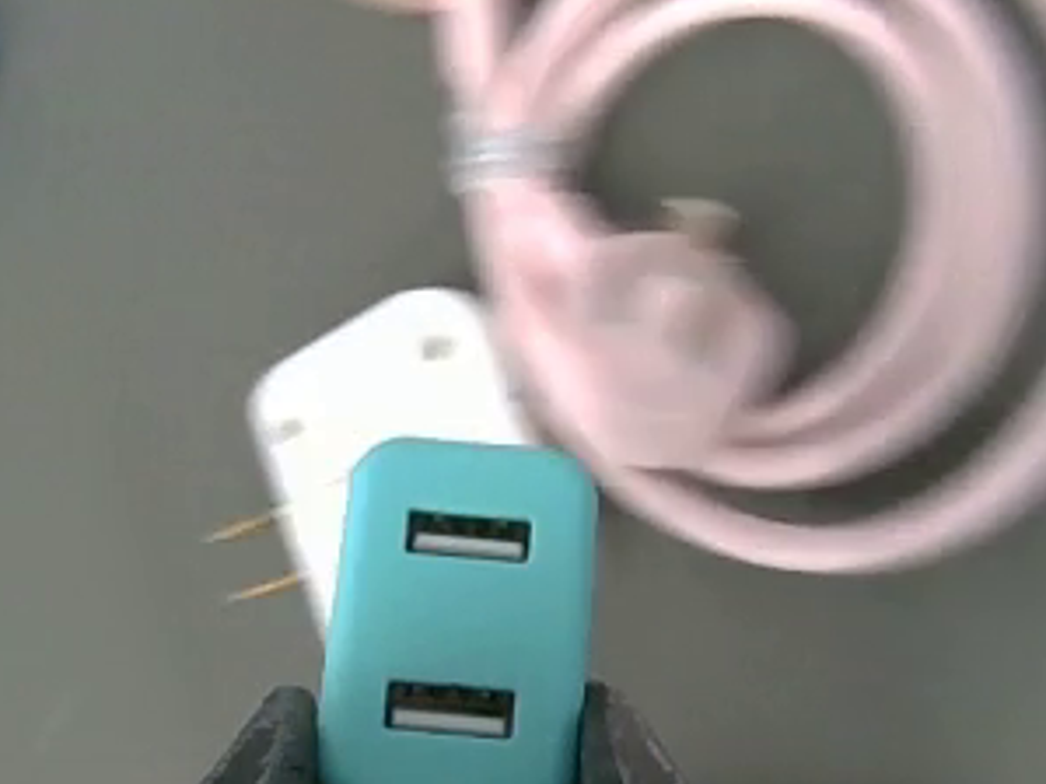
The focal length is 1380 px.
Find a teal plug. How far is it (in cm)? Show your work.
Pixel: (456, 621)
Endpoints: (327, 646), (585, 663)
Apparent size = sqrt((585 - 327)^2 + (663 - 646)^2) = 259 px
True size ≈ 2.6 cm
Distance from the camera = focal length * true size / apparent size = 1380 * 2.6 / 259 = 13.9 cm
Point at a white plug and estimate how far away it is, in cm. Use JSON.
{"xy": [390, 393], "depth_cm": 25.3}
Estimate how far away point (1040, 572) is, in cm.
21.2
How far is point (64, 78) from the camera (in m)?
0.319
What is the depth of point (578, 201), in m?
0.246
